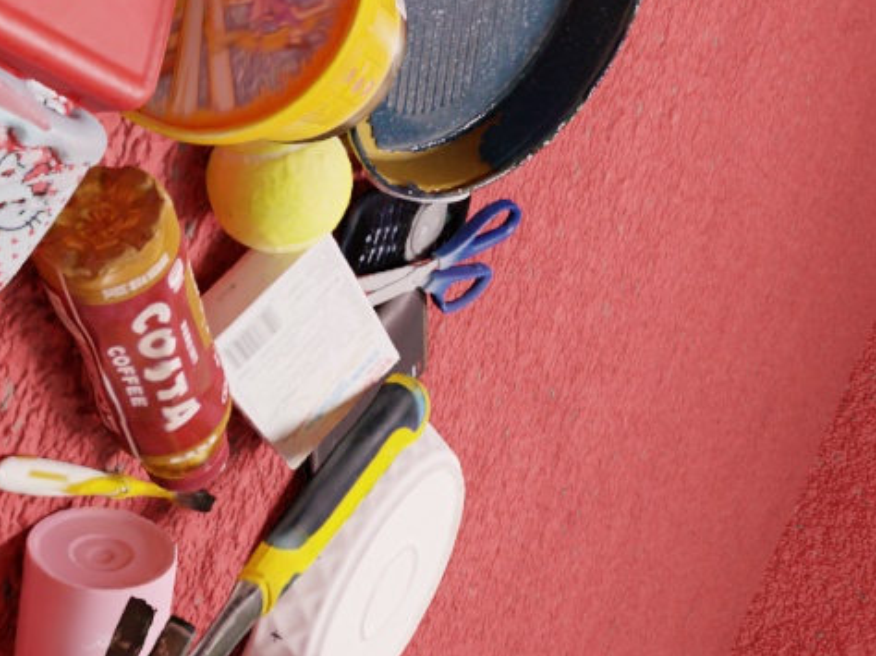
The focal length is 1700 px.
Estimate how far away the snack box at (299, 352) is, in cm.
84.3
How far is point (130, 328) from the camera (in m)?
0.678
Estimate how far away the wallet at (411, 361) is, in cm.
98.0
